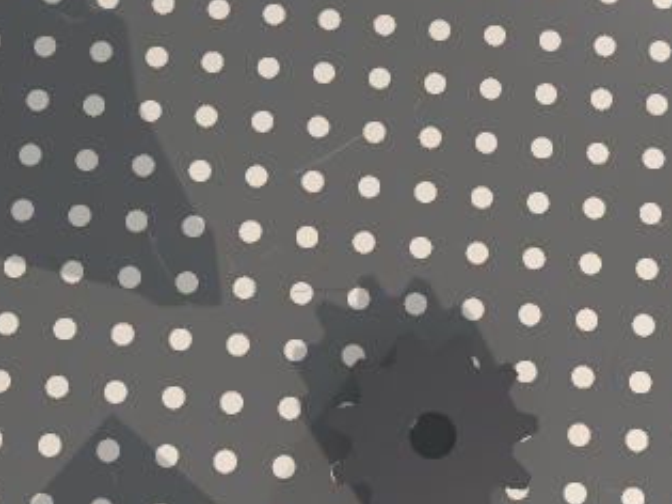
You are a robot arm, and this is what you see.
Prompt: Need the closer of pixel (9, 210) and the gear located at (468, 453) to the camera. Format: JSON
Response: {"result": "gear located at (468, 453)"}

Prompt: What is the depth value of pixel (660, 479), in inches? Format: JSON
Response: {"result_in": 9.2}

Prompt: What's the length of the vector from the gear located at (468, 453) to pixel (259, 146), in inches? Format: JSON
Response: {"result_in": 3.9}

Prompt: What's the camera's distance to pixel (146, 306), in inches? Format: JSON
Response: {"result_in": 9.7}

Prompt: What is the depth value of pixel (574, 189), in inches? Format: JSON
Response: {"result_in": 9.8}

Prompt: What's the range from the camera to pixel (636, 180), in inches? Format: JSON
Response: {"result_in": 9.8}

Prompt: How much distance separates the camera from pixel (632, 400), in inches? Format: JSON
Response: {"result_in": 9.3}

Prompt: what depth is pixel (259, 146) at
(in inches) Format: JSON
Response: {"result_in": 9.9}

